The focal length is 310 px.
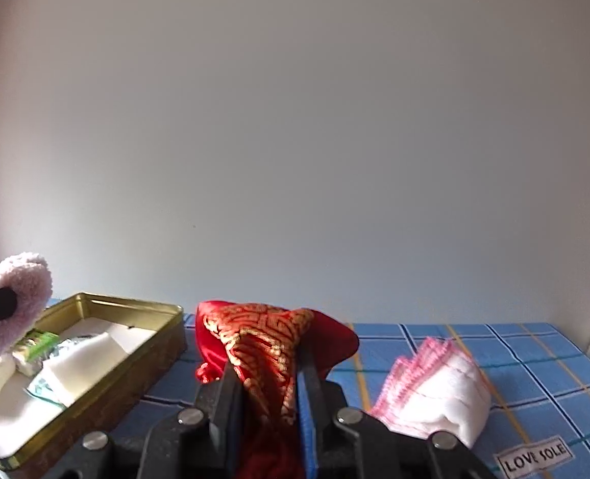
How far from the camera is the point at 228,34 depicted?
1.231ft

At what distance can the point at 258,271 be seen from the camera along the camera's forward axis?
436 millimetres

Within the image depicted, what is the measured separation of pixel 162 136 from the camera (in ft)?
1.337

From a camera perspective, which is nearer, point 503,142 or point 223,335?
point 223,335

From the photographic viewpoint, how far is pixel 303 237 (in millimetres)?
425

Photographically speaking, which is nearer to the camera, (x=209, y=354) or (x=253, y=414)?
(x=253, y=414)

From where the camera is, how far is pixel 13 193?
43.1 cm

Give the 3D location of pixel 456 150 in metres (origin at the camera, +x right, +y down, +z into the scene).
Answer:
(0.229, -0.132, 0.391)

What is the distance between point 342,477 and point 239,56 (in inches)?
18.12

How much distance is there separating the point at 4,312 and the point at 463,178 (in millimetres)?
510

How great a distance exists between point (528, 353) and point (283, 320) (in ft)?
1.389

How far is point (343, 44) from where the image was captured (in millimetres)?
372

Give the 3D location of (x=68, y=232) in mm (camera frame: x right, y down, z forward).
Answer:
(-391, -24, 440)

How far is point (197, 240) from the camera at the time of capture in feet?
1.421

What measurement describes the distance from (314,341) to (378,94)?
1.222ft

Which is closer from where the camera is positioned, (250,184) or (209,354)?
(209,354)

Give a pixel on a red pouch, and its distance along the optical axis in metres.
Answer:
[267,337], 0.102 metres

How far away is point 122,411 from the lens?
217 mm
